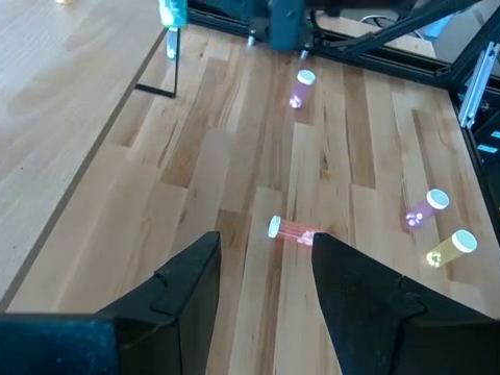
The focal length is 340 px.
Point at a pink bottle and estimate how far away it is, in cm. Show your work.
Location: (434, 202)
Opposite edges: (405, 223), (445, 193)
Size in pixels = sqrt((445 - 405)^2 + (223 - 193)^2) = 50 px
Real size ≈ 6.8 cm
Depth = focal length * real size / size in pixels = 340 * 6.8 / 50 = 46.2 cm
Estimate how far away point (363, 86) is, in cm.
63.5
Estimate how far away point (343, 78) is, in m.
0.639
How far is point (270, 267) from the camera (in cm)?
40.0
